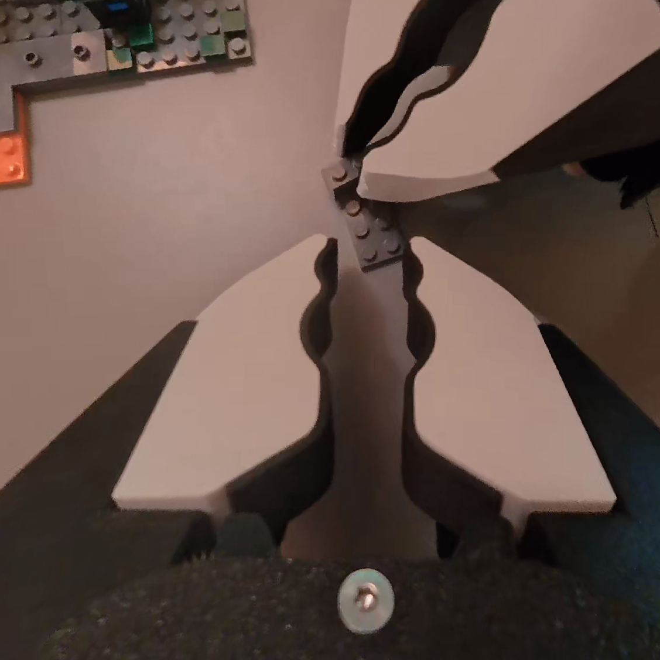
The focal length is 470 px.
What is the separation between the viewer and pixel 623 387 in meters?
0.147

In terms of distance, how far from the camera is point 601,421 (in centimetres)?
7.3

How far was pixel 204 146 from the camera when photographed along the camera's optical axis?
0.162 meters

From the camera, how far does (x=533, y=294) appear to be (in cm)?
15.1

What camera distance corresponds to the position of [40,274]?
16.5 cm

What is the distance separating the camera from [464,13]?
0.105 metres

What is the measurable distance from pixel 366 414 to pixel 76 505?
9.8 centimetres

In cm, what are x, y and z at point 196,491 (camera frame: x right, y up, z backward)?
(-1.7, -2.1, -6.8)

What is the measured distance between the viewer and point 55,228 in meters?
0.165

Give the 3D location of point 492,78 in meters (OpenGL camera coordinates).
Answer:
(0.034, 0.053, -0.089)

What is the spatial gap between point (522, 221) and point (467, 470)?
0.367ft

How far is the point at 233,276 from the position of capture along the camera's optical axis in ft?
0.524

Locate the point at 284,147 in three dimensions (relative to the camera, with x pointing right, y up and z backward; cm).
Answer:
(-1.5, 6.5, -16.0)

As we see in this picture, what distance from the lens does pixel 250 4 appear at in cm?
16.3
